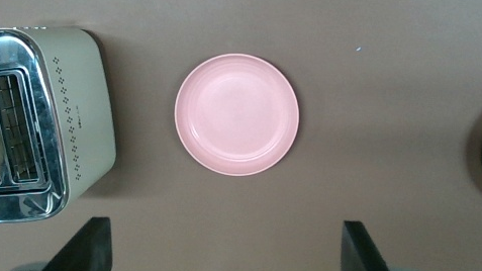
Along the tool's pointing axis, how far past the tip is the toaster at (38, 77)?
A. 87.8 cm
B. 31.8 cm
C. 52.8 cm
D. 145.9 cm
B.
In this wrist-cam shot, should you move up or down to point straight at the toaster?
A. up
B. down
A.
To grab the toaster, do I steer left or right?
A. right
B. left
B.
